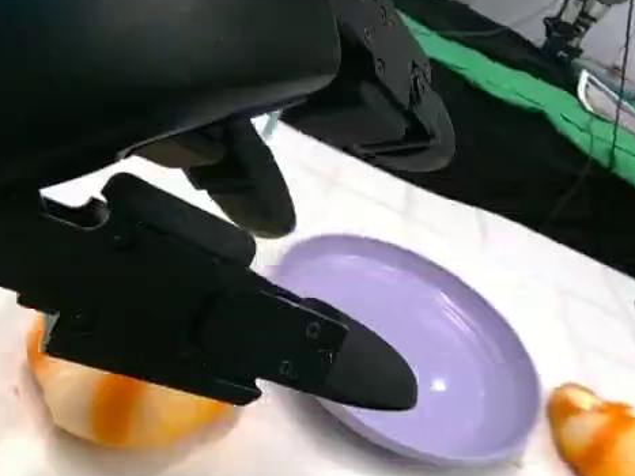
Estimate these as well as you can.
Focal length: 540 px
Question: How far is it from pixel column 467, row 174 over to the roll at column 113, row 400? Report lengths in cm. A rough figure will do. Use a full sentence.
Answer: Measured in 3D, the distance from pixel column 467, row 174 to the roll at column 113, row 400 is 75 cm.

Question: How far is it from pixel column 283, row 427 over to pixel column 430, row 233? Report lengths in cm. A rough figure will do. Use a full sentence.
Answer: Measured in 3D, the distance from pixel column 283, row 427 to pixel column 430, row 233 is 31 cm.

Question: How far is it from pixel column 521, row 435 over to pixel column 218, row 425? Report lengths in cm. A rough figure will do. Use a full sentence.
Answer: Measured in 3D, the distance from pixel column 521, row 435 to pixel column 218, row 425 is 18 cm.

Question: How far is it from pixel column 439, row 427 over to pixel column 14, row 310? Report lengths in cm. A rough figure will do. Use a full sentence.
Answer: Measured in 3D, the distance from pixel column 439, row 427 to pixel column 14, row 310 is 25 cm.

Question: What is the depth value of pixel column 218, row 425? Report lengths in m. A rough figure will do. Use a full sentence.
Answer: The distance from the camera to pixel column 218, row 425 is 0.28 m.

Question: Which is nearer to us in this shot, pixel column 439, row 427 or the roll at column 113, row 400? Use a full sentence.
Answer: Of pixel column 439, row 427 and the roll at column 113, row 400, nearest the camera position is the roll at column 113, row 400.

